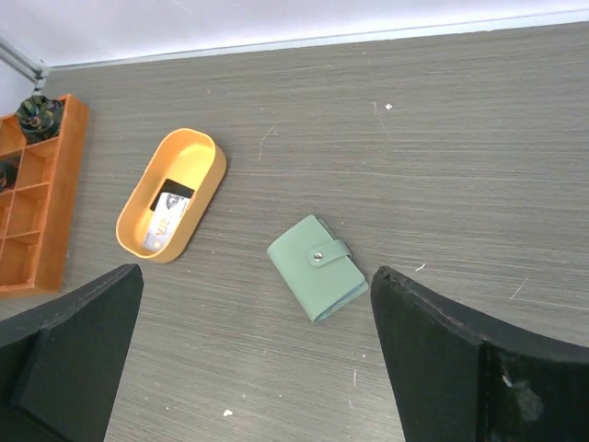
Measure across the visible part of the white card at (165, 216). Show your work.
Actual span: about 8.7 cm
Opposite edges: (150, 249), (176, 194)
Apparent span = sqrt((176 - 150)^2 + (249 - 194)^2) = 61 px
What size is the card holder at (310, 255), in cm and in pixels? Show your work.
Actual span: about 10.8 cm
Opposite edges: (292, 227), (343, 305)
Apparent span = sqrt((343 - 292)^2 + (305 - 227)^2) = 93 px
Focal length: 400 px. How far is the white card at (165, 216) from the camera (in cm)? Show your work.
Depth = focal length * actual span / apparent span = 400 * 8.7 / 61 = 57.0 cm
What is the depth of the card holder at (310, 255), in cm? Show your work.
Depth = focal length * actual span / apparent span = 400 * 10.8 / 93 = 46.5 cm
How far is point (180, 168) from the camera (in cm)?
59.6
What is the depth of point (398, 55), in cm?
52.1
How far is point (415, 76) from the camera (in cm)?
50.2
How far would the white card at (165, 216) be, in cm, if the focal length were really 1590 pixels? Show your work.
Depth = focal length * actual span / apparent span = 1590 * 8.7 / 61 = 226.8 cm
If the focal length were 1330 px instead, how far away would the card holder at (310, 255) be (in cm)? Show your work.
Depth = focal length * actual span / apparent span = 1330 * 10.8 / 93 = 154.5 cm
